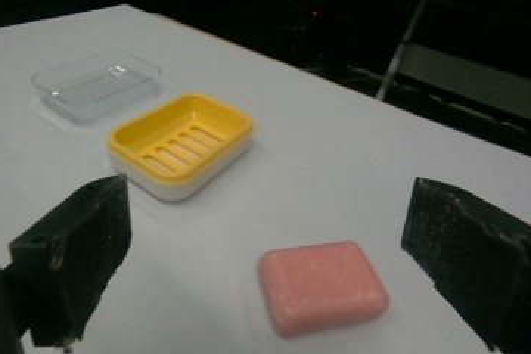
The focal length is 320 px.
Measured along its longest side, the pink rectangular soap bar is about 8 centimeters.
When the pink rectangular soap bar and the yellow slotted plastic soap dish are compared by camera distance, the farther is the yellow slotted plastic soap dish.
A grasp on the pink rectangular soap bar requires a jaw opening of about 5 centimeters.
